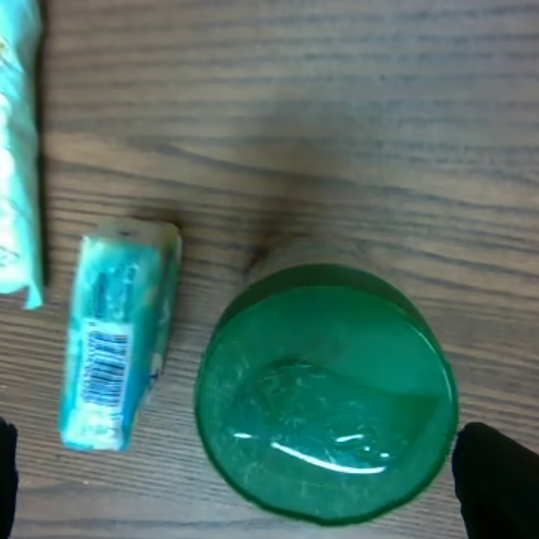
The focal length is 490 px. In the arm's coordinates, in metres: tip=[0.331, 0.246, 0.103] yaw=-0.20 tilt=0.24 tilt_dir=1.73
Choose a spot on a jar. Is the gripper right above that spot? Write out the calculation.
Jar: at (325, 393)
Spot straight below the gripper: (256, 386)
Offset right in the image ≈ 0.017 m
Offset up in the image ≈ -0.001 m
Image right, in the arm's axes = (cos(yaw), sin(yaw)) = (cos(-0.20), sin(-0.20)) = (0.980, -0.199)
Image up, in the arm's axes = (-sin(yaw), cos(yaw)) = (0.199, 0.980)
Move = offset right × image right + offset up × image up = 0.017 × (0.980, -0.199) + (-0.001) × (0.199, 0.980) = (0.016, -0.004) m
Target = tip + move = (0.331, 0.246) + (0.016, -0.004) = (0.347, 0.242) m
Distance to move = √(0.016² + (-0.004)²) = 0.016 m
Lined up (within 0.02 m)? 0.016 < 0.02, so yes
